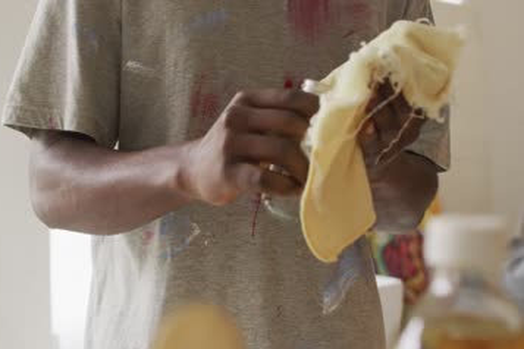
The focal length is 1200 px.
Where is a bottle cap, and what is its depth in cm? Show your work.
Location: (467, 242)
Edges: (424, 241), (507, 244)
Size in pixels = sqrt((507 - 424)^2 + (244 - 241)^2) = 83 px
True size ≈ 3.8 cm
Depth = focal length * true size / size in pixels = 1200 * 3.8 / 83 = 54.9 cm
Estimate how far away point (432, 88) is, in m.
0.676
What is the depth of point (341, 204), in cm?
68.5
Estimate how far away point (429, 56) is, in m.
0.678
